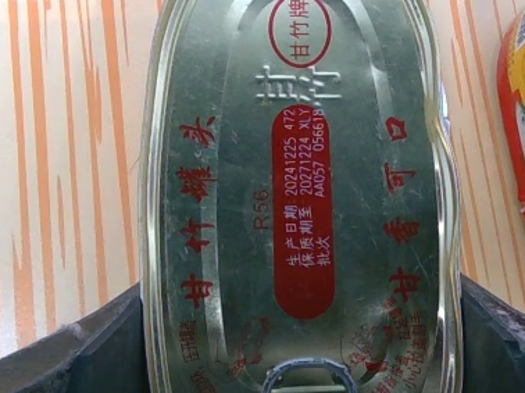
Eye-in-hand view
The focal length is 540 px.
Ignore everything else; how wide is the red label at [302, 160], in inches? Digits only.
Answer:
0.5
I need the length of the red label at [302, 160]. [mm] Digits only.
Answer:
44
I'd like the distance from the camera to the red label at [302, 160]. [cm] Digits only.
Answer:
11.3
